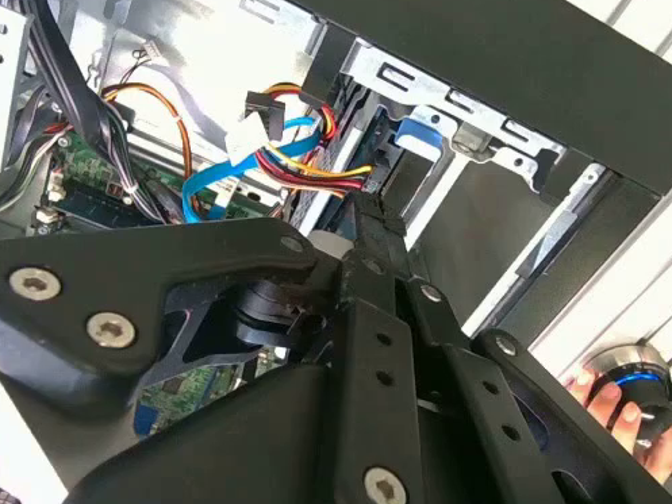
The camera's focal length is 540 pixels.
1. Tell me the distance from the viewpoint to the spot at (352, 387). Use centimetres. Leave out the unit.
7.7
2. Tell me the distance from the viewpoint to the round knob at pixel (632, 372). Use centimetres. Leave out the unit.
43.9
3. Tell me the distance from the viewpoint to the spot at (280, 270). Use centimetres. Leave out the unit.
10.8
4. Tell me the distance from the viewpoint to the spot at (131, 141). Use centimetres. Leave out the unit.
35.4
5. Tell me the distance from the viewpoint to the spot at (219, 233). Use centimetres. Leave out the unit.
10.3
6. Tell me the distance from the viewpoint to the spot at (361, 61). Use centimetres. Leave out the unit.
17.0
